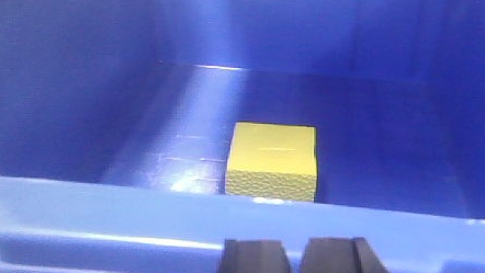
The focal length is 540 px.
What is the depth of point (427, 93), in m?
0.58
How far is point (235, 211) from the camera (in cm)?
16.8
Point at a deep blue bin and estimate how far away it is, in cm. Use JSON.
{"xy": [461, 97], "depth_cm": 47.7}
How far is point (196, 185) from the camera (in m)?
0.42
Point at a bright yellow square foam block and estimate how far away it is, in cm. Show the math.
Position in the image: (272, 157)
Edges: (228, 158), (316, 164)
Size in the image = sqrt((316 - 228)**2 + (164 - 158)**2) = 88 px
Real size ~ 6.0 cm
Distance from the camera = focal length * real size / size in the image = 540 * 6.0 / 88 = 36.8 cm
